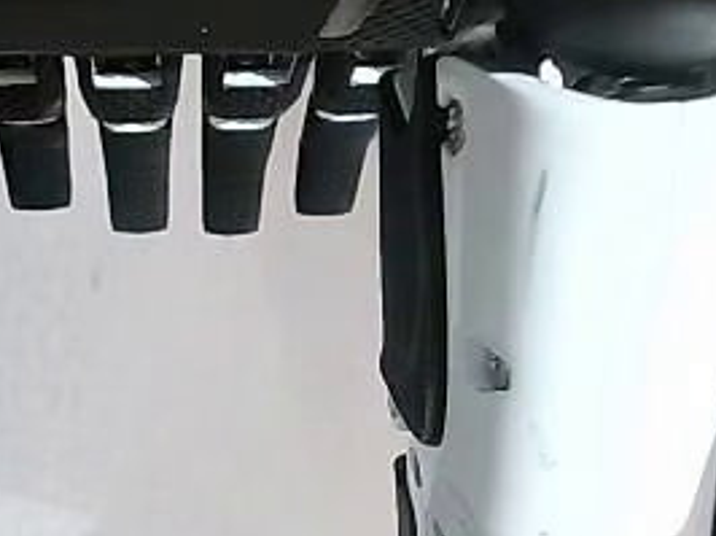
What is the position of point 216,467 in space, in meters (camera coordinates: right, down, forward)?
(-0.138, 0.195, 0.838)

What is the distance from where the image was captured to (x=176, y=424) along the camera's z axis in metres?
0.80

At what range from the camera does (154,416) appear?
0.78 meters

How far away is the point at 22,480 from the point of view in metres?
0.67

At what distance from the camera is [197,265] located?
2.707 feet

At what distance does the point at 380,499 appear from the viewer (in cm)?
103.3

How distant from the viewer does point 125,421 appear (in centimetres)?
75.3

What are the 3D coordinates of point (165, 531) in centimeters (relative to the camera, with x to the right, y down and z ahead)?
(-17.7, 24.5, 78.4)

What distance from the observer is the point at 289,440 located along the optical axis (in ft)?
3.00

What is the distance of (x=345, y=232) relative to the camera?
3.269ft

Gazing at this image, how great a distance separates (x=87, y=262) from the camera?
0.72 meters

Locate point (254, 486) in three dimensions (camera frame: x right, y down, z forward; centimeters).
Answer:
(-10.5, 22.2, 87.5)

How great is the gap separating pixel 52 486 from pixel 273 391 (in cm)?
27.0
